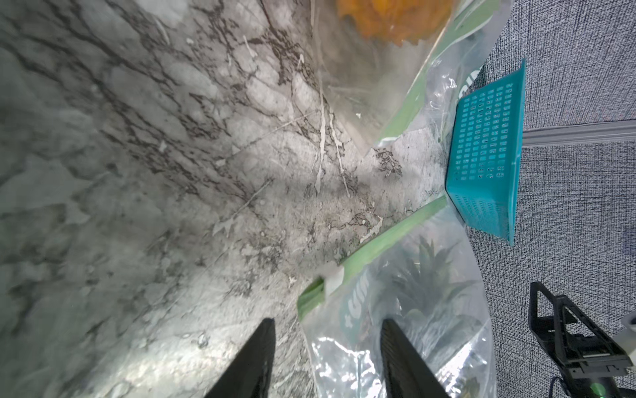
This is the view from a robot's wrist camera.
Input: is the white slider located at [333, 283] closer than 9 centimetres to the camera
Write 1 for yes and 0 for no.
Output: 0
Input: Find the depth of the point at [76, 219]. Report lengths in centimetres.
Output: The depth is 7.5 centimetres.
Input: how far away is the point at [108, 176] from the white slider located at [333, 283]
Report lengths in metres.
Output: That's roughly 0.154 metres.
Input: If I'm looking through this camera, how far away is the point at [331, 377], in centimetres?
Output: The point at [331, 377] sits about 18.6 centimetres away.
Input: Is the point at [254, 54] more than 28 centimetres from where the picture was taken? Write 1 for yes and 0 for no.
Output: 0
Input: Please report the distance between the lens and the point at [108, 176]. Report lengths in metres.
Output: The point at [108, 176] sits about 0.081 metres away.
